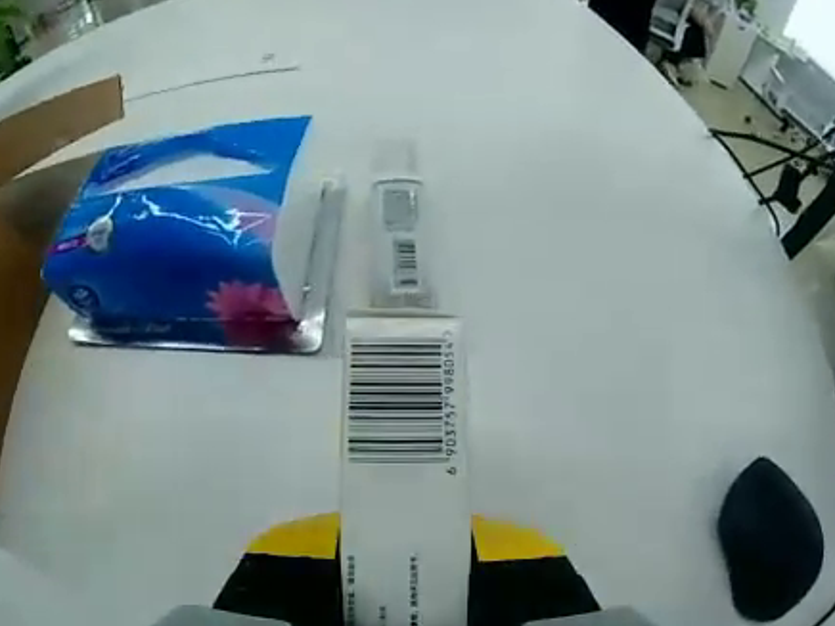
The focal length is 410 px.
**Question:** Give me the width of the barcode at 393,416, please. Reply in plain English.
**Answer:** roughly 0.8 inches

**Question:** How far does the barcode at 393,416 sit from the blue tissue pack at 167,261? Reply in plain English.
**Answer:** Estimated: 4.8 inches.

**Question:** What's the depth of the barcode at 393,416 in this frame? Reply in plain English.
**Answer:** I'd say 3.2 inches.

